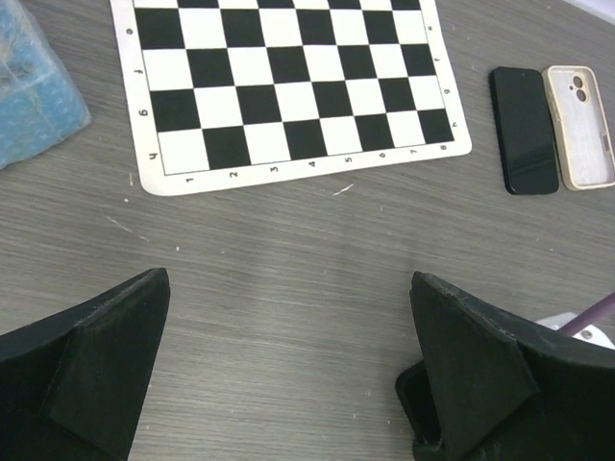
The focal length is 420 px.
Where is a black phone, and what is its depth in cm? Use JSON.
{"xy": [518, 85], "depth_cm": 47.2}
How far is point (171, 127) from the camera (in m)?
0.350
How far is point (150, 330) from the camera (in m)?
0.131
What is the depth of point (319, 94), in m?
0.397
